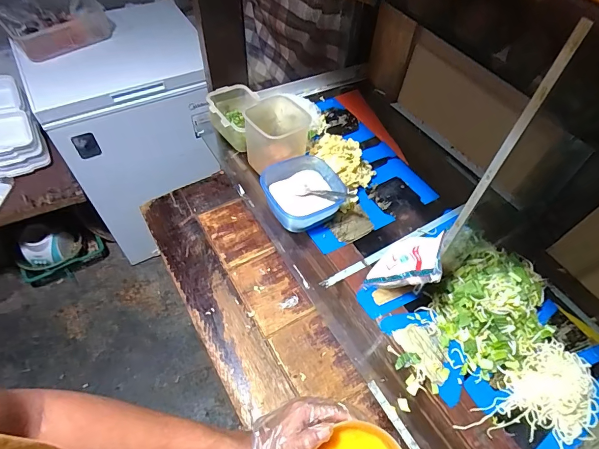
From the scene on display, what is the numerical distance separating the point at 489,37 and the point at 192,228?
2.045ft

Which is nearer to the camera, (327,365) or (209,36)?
(327,365)

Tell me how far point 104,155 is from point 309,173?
0.876 metres

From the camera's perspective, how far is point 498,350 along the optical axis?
49.0cm

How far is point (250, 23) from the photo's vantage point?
4.636 ft

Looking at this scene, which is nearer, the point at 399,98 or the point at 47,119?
the point at 399,98

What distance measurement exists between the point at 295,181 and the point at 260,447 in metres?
0.400

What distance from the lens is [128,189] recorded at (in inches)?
53.36

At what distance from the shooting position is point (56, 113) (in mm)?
1050

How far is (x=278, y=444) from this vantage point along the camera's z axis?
1.495ft

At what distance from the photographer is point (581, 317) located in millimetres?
547

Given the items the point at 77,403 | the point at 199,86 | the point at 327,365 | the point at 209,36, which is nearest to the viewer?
the point at 77,403

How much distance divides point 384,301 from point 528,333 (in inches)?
7.82

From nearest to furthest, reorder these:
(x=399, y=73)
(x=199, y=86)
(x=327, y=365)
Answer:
1. (x=327, y=365)
2. (x=399, y=73)
3. (x=199, y=86)

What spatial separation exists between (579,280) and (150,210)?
0.807 metres

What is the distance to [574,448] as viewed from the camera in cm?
43.4

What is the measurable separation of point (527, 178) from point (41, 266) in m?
1.705

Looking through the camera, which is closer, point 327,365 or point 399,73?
point 327,365

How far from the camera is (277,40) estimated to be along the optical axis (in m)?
1.316

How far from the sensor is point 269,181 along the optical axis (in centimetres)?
64.6

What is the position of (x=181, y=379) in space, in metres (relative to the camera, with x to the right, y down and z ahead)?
(-0.454, 0.596, 1.444)

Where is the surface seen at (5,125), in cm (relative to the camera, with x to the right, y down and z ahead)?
(-94.0, -31.8, 122.6)

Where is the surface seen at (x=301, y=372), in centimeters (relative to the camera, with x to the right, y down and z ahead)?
(0.4, 24.2, 60.7)
